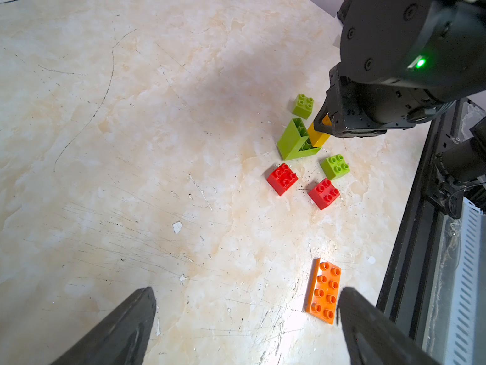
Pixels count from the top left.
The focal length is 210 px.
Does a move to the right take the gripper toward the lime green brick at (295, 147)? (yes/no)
Yes
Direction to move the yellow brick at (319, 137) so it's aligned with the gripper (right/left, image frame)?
Left
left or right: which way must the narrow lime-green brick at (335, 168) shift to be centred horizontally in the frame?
Left
